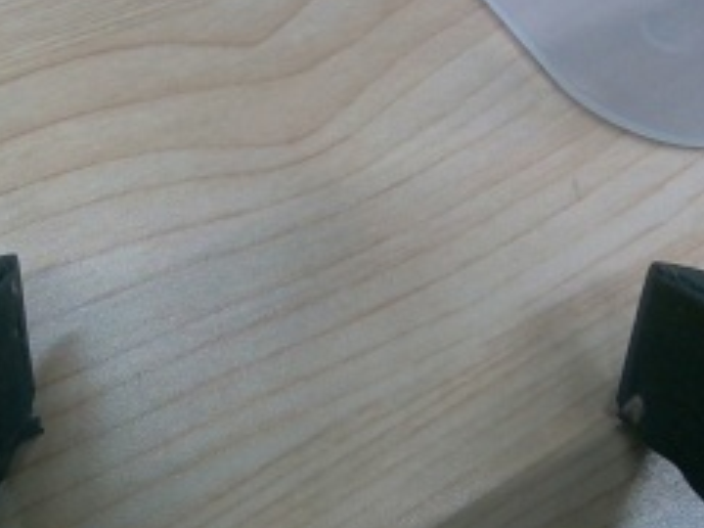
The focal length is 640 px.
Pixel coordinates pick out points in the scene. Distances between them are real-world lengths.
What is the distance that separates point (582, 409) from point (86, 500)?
0.09 m

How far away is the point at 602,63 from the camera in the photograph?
163 mm

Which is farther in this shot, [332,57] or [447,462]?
[332,57]

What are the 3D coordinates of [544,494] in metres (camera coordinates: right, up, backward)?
(0.034, -0.042, -0.120)

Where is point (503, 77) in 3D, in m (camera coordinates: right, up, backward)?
(0.035, 0.044, -0.156)

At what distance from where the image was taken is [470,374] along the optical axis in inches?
4.98

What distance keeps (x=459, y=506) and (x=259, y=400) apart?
40 mm

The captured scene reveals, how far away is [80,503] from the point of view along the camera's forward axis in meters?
0.11

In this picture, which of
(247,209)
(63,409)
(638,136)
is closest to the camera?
(63,409)

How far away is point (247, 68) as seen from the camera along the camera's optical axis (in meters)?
0.15

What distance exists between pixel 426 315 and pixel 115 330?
6.1 cm

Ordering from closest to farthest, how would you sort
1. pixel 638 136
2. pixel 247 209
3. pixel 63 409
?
pixel 63 409 → pixel 247 209 → pixel 638 136

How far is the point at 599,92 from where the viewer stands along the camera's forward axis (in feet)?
0.52

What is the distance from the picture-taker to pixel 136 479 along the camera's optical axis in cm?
10.9

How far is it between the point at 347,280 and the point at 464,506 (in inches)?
1.85

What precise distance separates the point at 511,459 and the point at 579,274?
0.137 ft

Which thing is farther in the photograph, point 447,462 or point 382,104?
point 382,104

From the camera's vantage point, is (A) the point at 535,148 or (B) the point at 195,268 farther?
(A) the point at 535,148

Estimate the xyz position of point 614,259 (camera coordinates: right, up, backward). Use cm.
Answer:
(5.4, 0.1, -14.2)

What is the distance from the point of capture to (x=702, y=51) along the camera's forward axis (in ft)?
0.55

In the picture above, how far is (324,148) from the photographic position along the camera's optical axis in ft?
0.46

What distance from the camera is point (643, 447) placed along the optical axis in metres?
0.13
